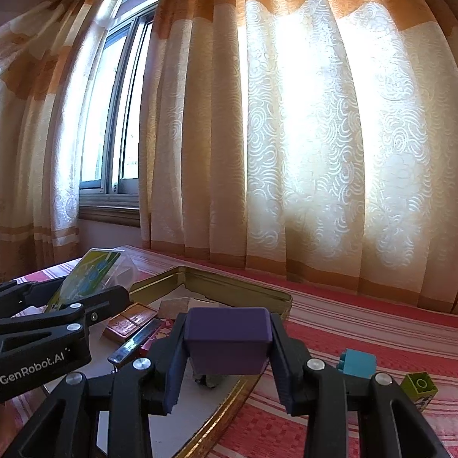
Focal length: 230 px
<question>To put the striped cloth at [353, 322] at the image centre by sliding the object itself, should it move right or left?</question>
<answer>Left.</answer>
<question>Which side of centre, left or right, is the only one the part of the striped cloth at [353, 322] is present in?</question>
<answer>Right.</answer>
